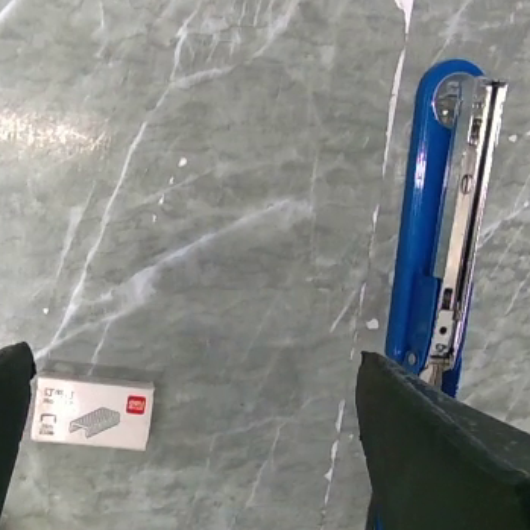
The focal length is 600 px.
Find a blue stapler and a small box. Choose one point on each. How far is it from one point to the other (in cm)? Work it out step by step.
Blue stapler: at (456, 102), depth ≈ 28.5 cm
Small box: at (78, 410), depth ≈ 27.5 cm
Gap across the image ≈ 23.1 cm
Depth gap = 28.5 − 27.5 = 1.0 cm
Total distance = √(gap across the image² + depth gap²) = √(23.1² + 1.0²) = 23.1 cm
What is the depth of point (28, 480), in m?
0.292
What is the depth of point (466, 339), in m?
0.322
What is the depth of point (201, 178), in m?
0.284
